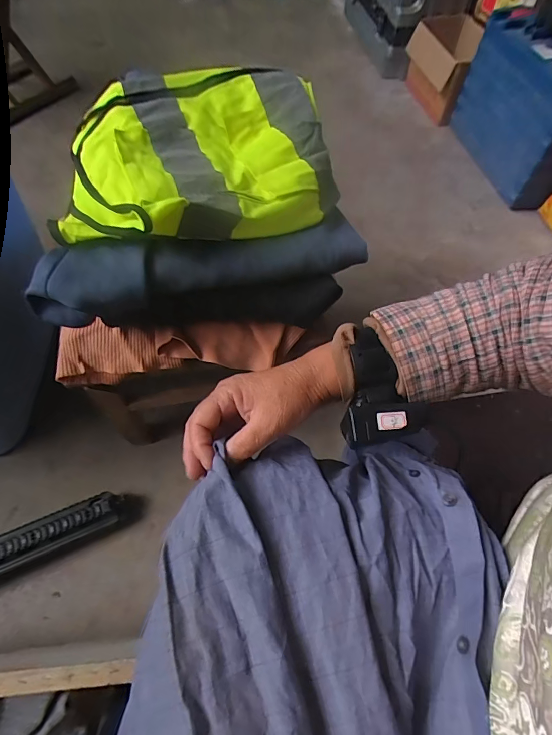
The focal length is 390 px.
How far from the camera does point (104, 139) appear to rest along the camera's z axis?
0.42 metres

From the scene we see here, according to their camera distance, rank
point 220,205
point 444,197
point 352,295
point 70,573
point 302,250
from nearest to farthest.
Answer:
point 220,205
point 302,250
point 70,573
point 352,295
point 444,197

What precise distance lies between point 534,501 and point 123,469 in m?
0.65

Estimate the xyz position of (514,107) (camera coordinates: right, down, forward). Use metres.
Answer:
(0.631, -0.689, 1.043)

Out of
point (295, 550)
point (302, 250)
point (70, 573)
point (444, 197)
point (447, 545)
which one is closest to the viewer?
point (295, 550)

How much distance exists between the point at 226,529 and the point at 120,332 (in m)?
0.28

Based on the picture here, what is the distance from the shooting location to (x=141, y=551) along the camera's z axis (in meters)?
0.67

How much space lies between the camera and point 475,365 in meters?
0.33

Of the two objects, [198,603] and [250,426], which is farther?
[250,426]

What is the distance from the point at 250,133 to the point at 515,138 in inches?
37.26

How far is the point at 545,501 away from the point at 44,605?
2.332ft

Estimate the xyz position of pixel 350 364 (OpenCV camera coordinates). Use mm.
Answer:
(63, -2, 337)

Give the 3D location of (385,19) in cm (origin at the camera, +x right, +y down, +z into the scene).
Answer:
(40.5, -129.2, 146.3)

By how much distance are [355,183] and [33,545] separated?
1204 mm

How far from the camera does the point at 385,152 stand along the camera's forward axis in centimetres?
130.1

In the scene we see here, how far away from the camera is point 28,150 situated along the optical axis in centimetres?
125.3

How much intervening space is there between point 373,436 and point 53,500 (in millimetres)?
631

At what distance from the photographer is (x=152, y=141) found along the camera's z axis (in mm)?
430

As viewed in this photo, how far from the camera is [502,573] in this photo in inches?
11.47

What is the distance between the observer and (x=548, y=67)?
98.5 cm

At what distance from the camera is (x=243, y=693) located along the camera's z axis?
0.24 m

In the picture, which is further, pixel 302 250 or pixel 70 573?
pixel 70 573

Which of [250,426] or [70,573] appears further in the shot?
[70,573]
